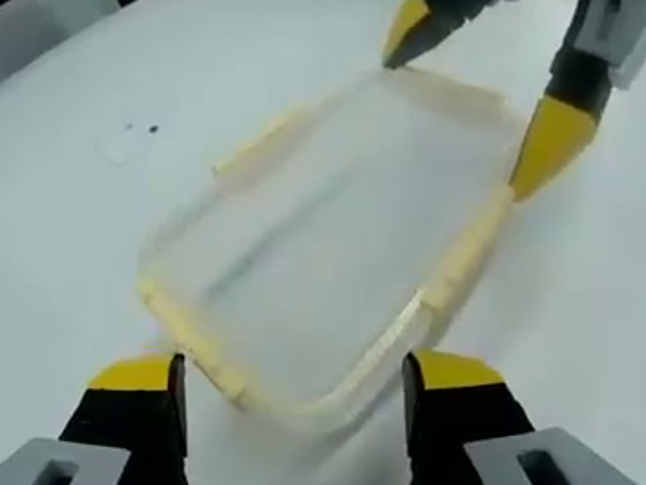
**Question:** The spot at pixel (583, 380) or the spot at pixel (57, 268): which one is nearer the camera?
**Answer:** The closer one is the spot at pixel (583, 380).

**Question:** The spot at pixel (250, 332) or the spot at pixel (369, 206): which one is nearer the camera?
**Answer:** The closer one is the spot at pixel (250, 332).

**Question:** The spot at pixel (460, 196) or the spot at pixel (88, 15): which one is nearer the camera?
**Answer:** The closer one is the spot at pixel (460, 196).

